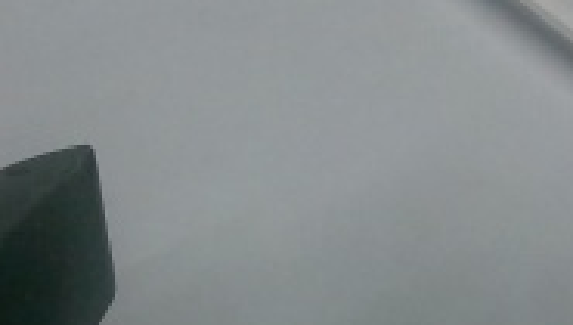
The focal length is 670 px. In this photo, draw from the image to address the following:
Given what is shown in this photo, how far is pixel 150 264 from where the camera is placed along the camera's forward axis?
0.148 meters

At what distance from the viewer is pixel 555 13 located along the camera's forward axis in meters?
0.185

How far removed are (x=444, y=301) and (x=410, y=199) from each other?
1.09 inches

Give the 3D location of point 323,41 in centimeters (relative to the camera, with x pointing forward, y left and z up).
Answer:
(19.5, -1.1, 3.4)

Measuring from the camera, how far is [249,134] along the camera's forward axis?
0.172 metres

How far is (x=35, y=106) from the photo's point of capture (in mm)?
184

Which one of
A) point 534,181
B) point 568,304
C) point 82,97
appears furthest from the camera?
point 82,97

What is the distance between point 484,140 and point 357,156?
0.106 feet

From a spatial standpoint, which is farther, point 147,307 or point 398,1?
point 398,1

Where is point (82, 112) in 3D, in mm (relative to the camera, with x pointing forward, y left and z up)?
(181, 52, 13)

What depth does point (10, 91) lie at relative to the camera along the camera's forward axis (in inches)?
7.41

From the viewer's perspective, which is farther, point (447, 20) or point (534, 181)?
point (447, 20)

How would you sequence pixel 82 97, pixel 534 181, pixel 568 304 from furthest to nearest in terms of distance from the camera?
pixel 82 97 > pixel 534 181 > pixel 568 304

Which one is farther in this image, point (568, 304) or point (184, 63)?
point (184, 63)

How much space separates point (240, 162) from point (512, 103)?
73mm

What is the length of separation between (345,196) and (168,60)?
0.228 feet

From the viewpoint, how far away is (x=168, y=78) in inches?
7.40

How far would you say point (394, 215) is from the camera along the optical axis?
0.152m

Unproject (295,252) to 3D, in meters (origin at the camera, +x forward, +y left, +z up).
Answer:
(0.147, -0.002, -0.020)

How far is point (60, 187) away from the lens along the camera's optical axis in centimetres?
8.6

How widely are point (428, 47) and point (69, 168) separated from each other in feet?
0.413

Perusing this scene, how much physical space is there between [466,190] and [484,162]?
0.010 metres

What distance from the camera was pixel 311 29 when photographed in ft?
0.652
